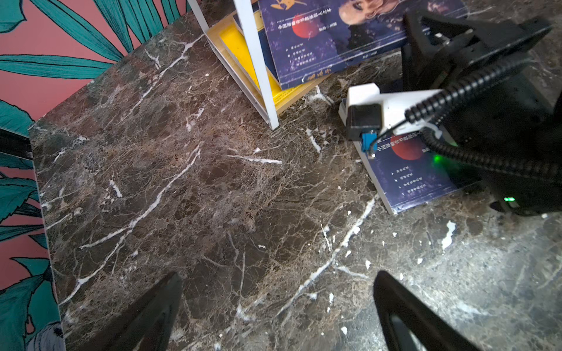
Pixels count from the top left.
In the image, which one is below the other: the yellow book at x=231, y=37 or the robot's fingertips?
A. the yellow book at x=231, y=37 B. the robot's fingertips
B
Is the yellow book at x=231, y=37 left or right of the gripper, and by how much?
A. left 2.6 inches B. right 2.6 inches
A
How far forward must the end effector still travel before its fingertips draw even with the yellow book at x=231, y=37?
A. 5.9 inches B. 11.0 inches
B
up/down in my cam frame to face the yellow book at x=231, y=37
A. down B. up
B
